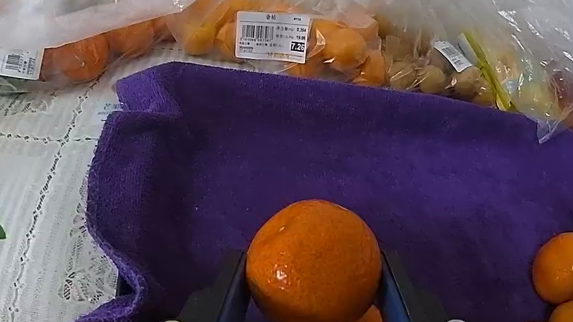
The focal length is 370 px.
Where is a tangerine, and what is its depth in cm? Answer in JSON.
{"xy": [564, 269], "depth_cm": 16.3}
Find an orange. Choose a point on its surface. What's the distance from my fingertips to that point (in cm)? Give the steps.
Where the fingertips would meet: at (311, 261), depth ≈ 13.1 cm
Orange: at (313, 259), depth ≈ 9.8 cm
Forward = object depth − fingertip depth = 9.8 − 13.1 = -3.3 cm
Right of the fingertips ≈ 0.1 cm
Down from the fingertips ≈ -0.9 cm
Total distance = √(forward² + right² + down²) = √((-3.3)² + 0.1² + (-0.9)²) = 3.4 cm
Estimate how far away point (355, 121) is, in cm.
23.1
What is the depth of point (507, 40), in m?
0.241
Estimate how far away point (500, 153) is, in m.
0.264
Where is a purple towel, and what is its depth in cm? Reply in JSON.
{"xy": [455, 186], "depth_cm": 23.4}
